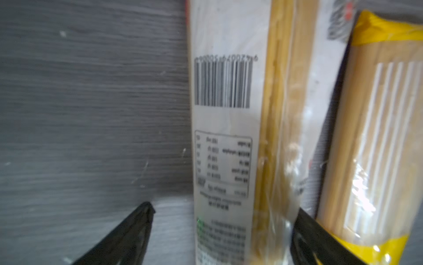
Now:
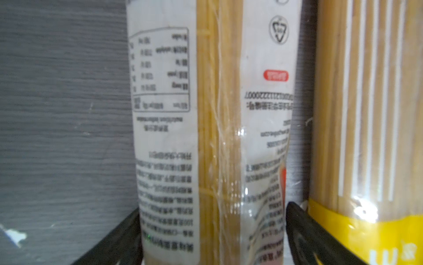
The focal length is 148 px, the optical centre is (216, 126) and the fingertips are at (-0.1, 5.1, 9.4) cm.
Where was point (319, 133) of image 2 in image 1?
[332, 179]
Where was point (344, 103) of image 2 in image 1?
[355, 165]
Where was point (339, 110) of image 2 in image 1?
[352, 171]
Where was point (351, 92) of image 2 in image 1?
[363, 159]
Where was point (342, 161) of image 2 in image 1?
[349, 205]
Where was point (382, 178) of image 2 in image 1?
[377, 219]
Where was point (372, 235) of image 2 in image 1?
[363, 255]
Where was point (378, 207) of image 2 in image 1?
[371, 237]
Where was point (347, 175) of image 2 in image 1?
[351, 215]
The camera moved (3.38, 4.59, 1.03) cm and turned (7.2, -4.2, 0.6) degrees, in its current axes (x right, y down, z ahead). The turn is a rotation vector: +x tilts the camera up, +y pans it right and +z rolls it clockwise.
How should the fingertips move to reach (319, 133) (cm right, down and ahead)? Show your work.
In image 1: (332, 179)
Lens distortion: small
Without the rotation = (332, 179) rotated by (-7.2, 4.2, -0.6) degrees = (359, 204)
Shift in y = 204 − 133 = 71 px
Pixels from centre = 204 − 126 = 78 px
Depth = (focal length × move down − pixels from centre × move ahead) ÷ shift = (148 × 4.59 − 78 × 1.03) ÷ 71 = (679.32 − 80.34) ÷ 71 = 598.98 ÷ 71 = 8.4 cm
Right of the camera = (x − centre x) × depth ÷ focal length = (319 − 216) × 8.4 ÷ 148 = 5.8 cm
Down from the camera = (y − centre y) × depth ÷ focal length = (133 − 126) × 8.4 ÷ 148 = 0.4 cm
From the fingertips = (right, down, depth) − fingertips = (5.8, 0.4, 8.4) − (-0.1, 5.1, 9.4) = (5.9, -4.7, -1.0) cm
Is that point where the fingertips would close? no
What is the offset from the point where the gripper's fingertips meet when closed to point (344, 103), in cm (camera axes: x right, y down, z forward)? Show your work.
In image 1: (355, 165)
Lens distortion: small
Without the rotation = (355, 165) rotated by (-7.2, 4.2, -0.6) degrees = (385, 188)
Shift in y = 188 − 103 = 85 px
Pixels from centre = 188 − 126 = 62 px
Depth = (focal length × move down − pixels from centre × move ahead) ÷ shift = (148 × 4.59 − 62 × 1.03) ÷ 85 = (679.32 − 63.86) ÷ 85 = 615.46 ÷ 85 = 7.2 cm
Right of the camera = (x − centre x) × depth ÷ focal length = (344 − 216) × 7.2 ÷ 148 = 6.2 cm
Down from the camera = (y − centre y) × depth ÷ focal length = (103 − 126) × 7.2 ÷ 148 = -1.1 cm
From the fingertips = (right, down, depth) − fingertips = (6.2, -1.1, 7.2) − (-0.1, 5.1, 9.4) = (6.3, -6.2, -2.2) cm
Is that point where the fingertips would close? no
